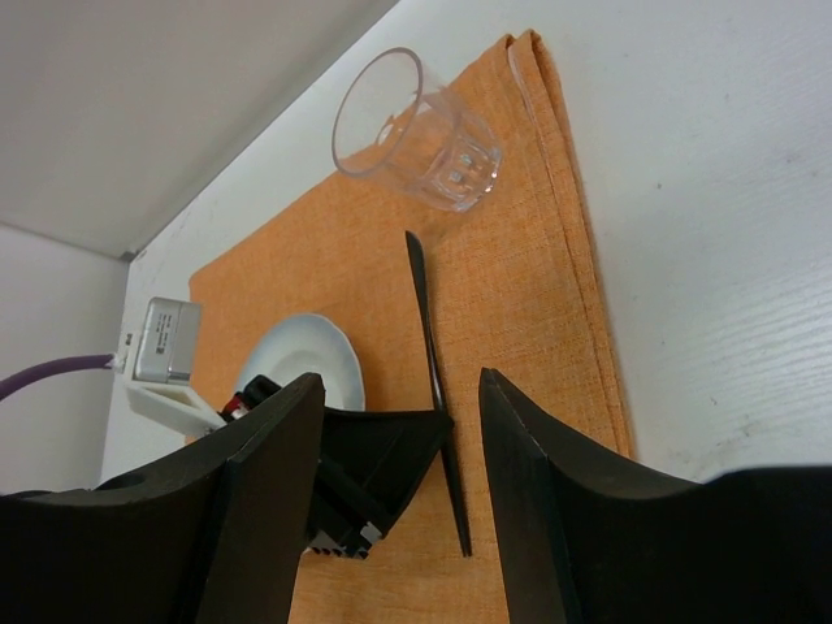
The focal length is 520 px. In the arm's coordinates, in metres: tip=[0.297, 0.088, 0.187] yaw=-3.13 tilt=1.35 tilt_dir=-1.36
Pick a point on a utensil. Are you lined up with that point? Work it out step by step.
Utensil: at (433, 377)
Where the gripper would land if lowered straight down: (615, 441)
Offset right in the image ≈ -0.110 m
Offset up in the image ≈ 0.054 m
Image right, in the arm's axes = (cos(yaw), sin(yaw)) = (cos(-3.13), sin(-3.13)) = (-1.000, -0.012)
Image up, in the arm's axes = (-sin(yaw), cos(yaw)) = (0.012, -1.000)
Move = offset right × image right + offset up × image up = -0.110 × (-1.000, -0.012) + 0.054 × (0.012, -1.000) = (0.111, -0.053) m
New position = tip + move = (0.297, 0.088) + (0.111, -0.053) = (0.408, 0.035) m
Length of the move = √(0.111² + (-0.053)²) = 0.123 m
Lined up (within 0.02 m)? 0.123 ≥ 0.02, so no
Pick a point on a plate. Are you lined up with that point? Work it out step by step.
Plate: at (294, 358)
Where the gripper would land if lowered straight down: (615, 441)
Offset right in the image ≈ -0.242 m
Offset up in the image ≈ 0.094 m
Image right, in the arm's axes = (cos(yaw), sin(yaw)) = (cos(-3.13), sin(-3.13)) = (-1.000, -0.012)
Image up, in the arm's axes = (-sin(yaw), cos(yaw)) = (0.012, -1.000)
Move = offset right × image right + offset up × image up = -0.242 × (-1.000, -0.012) + 0.094 × (0.012, -1.000) = (0.243, -0.091) m
New position = tip + move = (0.297, 0.088) + (0.243, -0.091) = (0.540, -0.003) m
Length of the move = √(0.243² + (-0.091)²) = 0.259 m
Lined up (within 0.02 m)? 0.259 ≥ 0.02, so no
